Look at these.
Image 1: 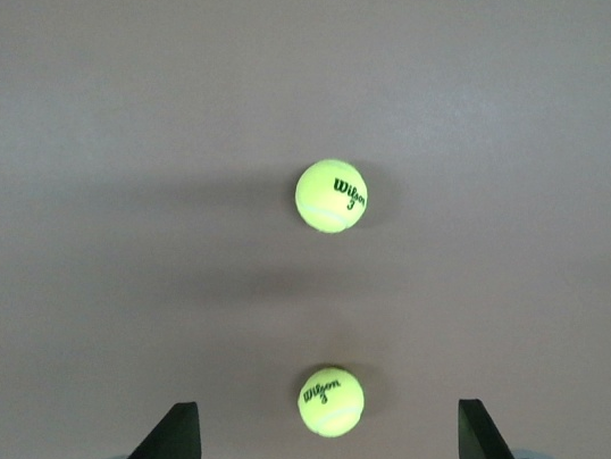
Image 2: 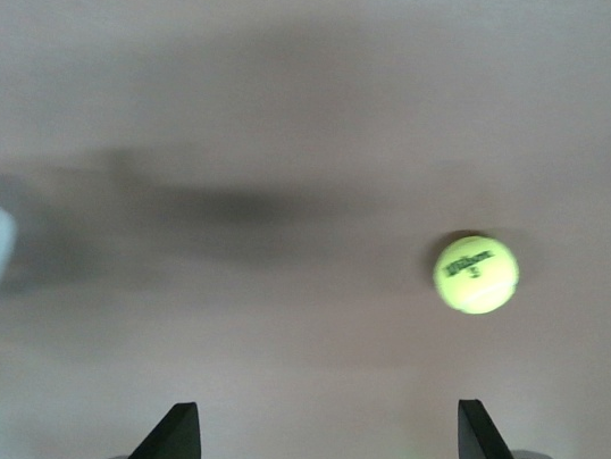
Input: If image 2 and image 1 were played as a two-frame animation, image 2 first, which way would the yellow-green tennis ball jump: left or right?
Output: left
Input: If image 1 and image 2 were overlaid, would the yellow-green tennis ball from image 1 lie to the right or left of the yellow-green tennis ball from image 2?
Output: left
